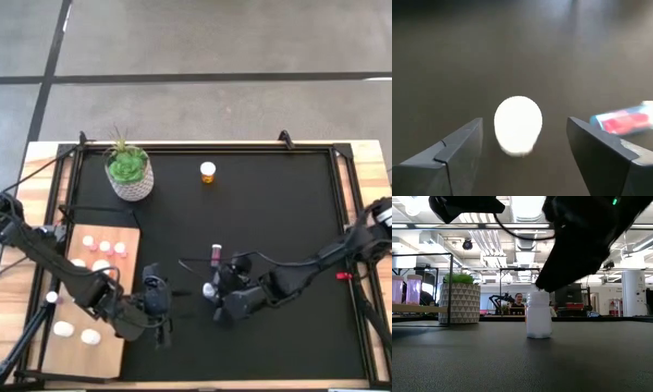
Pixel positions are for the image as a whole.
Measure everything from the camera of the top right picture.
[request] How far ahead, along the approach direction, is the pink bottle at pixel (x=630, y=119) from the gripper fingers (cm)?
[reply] It's 4.7 cm.
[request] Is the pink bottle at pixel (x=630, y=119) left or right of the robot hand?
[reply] right
